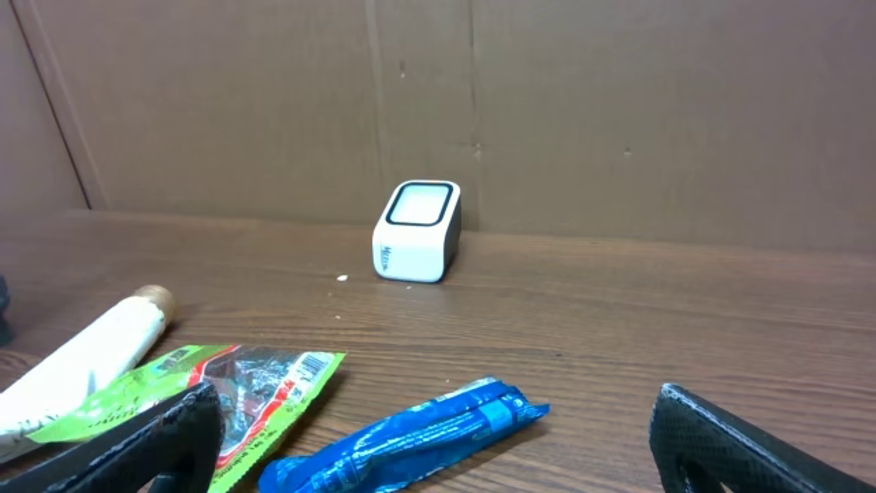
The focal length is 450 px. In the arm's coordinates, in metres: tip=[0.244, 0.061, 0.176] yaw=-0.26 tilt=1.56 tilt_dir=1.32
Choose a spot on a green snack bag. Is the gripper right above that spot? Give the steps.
Green snack bag: at (268, 381)
Going straight down, the gripper lands: below the picture
Offset right in the picture ≈ -0.143 m
Offset up in the picture ≈ 0.197 m
Picture right, in the arm's axes = (cos(yaw), sin(yaw)) = (cos(-0.26), sin(-0.26)) = (0.966, -0.257)
Picture up, in the arm's axes = (-sin(yaw), cos(yaw)) = (0.257, 0.966)
Move = offset right · picture right + offset up · picture up = -0.143 · (0.966, -0.257) + 0.197 · (0.257, 0.966) = (-0.088, 0.227) m
Target = tip + move = (0.244, 0.061) + (-0.088, 0.227) = (0.156, 0.288) m
Length of the move = √((-0.088)² + 0.227²) = 0.243 m
Lined up (within 0.02 m)? 0.243 ≥ 0.02, so no
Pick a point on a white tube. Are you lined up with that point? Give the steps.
White tube: at (104, 349)
Going straight down, the gripper lands: below the picture
Offset right in the picture ≈ -0.307 m
Offset up in the picture ≈ 0.239 m
Picture right, in the arm's axes = (cos(yaw), sin(yaw)) = (cos(-0.26), sin(-0.26)) = (0.966, -0.257)
Picture up, in the arm's axes = (-sin(yaw), cos(yaw)) = (0.257, 0.966)
Move = offset right · picture right + offset up · picture up = -0.307 · (0.966, -0.257) + 0.239 · (0.257, 0.966) = (-0.235, 0.310) m
Target = tip + move = (0.244, 0.061) + (-0.235, 0.310) = (0.009, 0.371) m
Length of the move = √((-0.235)² + 0.310²) = 0.389 m
Lined up (within 0.02 m)? 0.389 ≥ 0.02, so no
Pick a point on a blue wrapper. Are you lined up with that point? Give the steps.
Blue wrapper: at (424, 438)
Going straight down, the gripper lands: below the picture
Offset right in the picture ≈ -0.017 m
Offset up in the picture ≈ 0.127 m
Picture right, in the arm's axes = (cos(yaw), sin(yaw)) = (cos(-0.26), sin(-0.26)) = (0.966, -0.257)
Picture up, in the arm's axes = (-sin(yaw), cos(yaw)) = (0.257, 0.966)
Move = offset right · picture right + offset up · picture up = -0.017 · (0.966, -0.257) + 0.127 · (0.257, 0.966) = (0.016, 0.127) m
Target = tip + move = (0.244, 0.061) + (0.016, 0.127) = (0.260, 0.188) m
Length of the move = √(0.016² + 0.127²) = 0.128 m
Lined up (within 0.02 m)? 0.128 ≥ 0.02, so no
